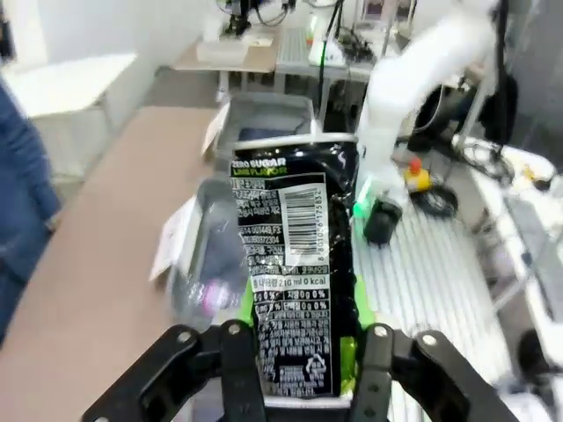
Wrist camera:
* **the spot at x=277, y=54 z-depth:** 1818 millimeters
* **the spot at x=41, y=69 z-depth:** 1272 millimeters
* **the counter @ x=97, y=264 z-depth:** 544 millimeters
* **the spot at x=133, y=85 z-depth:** 2664 millimeters
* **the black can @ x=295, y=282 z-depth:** 115 millimeters
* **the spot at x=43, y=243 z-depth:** 594 millimeters
